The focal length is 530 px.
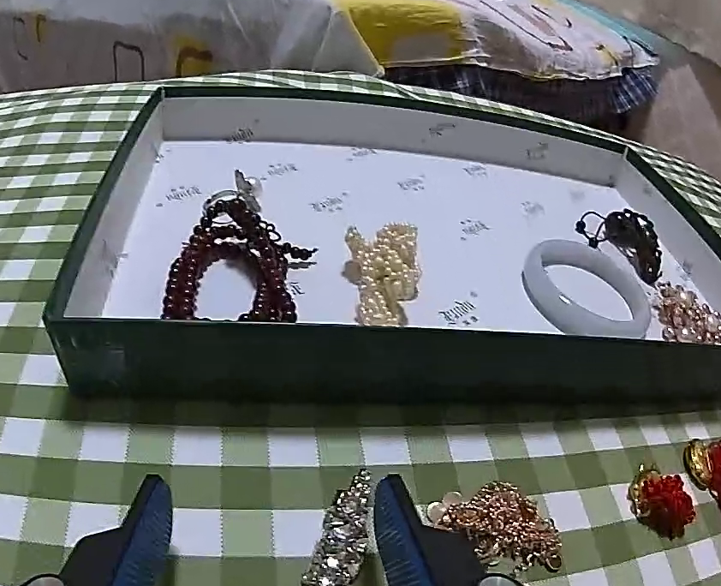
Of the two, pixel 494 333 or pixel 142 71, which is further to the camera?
pixel 142 71

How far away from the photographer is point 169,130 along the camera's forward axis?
301mm

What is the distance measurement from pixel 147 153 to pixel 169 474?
0.19 metres

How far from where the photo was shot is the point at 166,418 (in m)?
0.15

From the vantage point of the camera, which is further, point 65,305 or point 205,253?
point 205,253

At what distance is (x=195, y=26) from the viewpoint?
0.60 m

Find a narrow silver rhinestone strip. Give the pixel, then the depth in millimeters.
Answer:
(338, 549), 127 millimeters

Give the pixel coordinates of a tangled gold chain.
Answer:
[501, 530]

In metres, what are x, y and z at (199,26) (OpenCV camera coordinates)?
(-0.192, -0.352, 0.599)

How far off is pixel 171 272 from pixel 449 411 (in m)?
0.11

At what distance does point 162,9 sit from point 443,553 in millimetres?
759

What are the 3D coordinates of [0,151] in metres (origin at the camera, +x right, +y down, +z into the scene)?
(-0.229, -0.102, 0.279)

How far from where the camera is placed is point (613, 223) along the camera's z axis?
0.30 metres

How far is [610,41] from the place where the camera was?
1.25m

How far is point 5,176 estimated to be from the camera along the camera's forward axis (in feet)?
0.84

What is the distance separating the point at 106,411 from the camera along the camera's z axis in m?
0.15

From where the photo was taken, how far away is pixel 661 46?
1.39m

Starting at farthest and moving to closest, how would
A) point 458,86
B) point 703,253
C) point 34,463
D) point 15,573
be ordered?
point 458,86, point 703,253, point 34,463, point 15,573

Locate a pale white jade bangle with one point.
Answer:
(587, 287)

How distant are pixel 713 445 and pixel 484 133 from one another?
237 millimetres

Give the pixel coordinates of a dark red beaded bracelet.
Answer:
(228,273)

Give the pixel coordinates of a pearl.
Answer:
[238, 193]

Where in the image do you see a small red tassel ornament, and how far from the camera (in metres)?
(660,495), 0.148 metres
